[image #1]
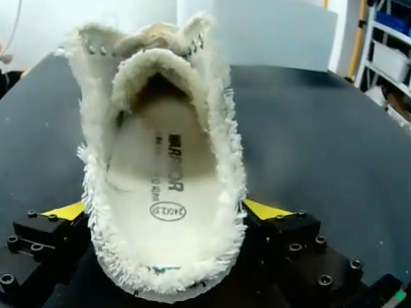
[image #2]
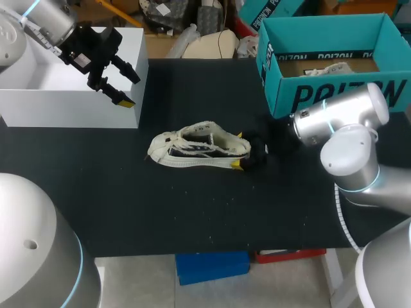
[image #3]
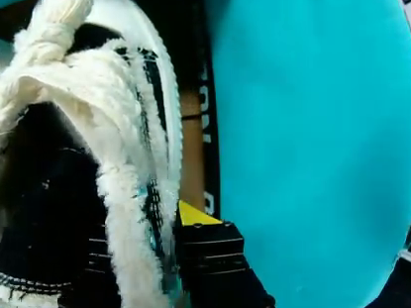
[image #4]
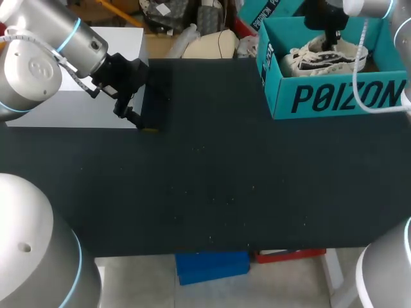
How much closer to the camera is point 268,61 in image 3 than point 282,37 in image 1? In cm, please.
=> 23.2 cm
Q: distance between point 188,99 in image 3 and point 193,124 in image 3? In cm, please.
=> approx. 2.0 cm
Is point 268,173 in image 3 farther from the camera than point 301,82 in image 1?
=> no
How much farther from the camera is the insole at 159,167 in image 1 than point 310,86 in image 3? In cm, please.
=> 4.7 cm
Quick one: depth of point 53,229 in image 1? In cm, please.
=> approx. 5.8 cm
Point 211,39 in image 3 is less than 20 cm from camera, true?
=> yes
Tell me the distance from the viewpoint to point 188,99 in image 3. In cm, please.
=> approx. 16.1 cm
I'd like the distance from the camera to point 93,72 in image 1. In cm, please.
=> approx. 9.2 cm
